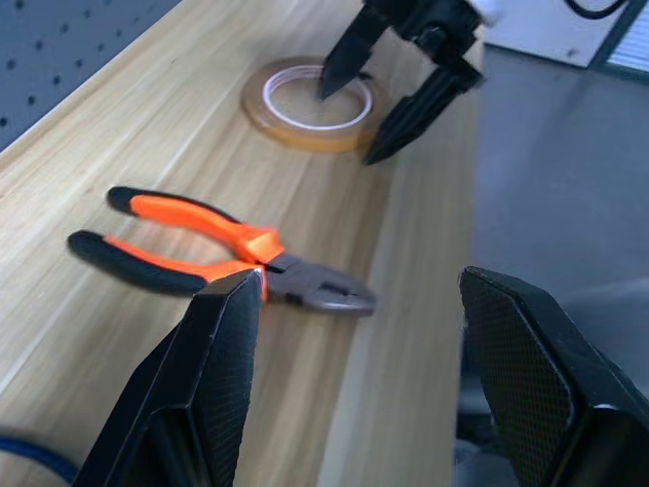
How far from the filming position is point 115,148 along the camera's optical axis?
0.268 m

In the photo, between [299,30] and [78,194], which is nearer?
[78,194]

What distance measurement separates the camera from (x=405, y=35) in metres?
0.242

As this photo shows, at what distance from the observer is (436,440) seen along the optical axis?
0.177 metres

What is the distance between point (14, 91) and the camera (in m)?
0.256

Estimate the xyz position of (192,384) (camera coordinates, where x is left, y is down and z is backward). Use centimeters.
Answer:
(2.0, 2.2, -6.1)

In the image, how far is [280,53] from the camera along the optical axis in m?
0.349

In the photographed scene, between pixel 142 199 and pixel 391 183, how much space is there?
15.2 centimetres

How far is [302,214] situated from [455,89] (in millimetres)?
120

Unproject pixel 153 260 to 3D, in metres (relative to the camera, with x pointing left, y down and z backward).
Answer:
(0.084, 0.008, -0.199)

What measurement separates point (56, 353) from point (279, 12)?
1.160 feet

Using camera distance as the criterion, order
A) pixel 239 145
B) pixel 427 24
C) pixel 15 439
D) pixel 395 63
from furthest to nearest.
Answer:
pixel 395 63 > pixel 239 145 > pixel 427 24 > pixel 15 439

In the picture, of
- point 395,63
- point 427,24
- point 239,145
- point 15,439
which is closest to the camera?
point 15,439

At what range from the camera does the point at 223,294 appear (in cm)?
8.2

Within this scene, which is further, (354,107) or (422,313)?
(354,107)

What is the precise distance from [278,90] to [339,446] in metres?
0.255

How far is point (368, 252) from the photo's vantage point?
233mm

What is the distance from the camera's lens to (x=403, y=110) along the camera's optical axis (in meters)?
0.257

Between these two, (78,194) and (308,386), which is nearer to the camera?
(308,386)

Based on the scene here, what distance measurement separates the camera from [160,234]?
23.1 centimetres

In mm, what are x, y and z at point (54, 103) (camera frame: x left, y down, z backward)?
(192, -100, -286)

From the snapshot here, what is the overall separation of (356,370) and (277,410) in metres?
0.041

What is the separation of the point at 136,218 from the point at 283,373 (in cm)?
12.8
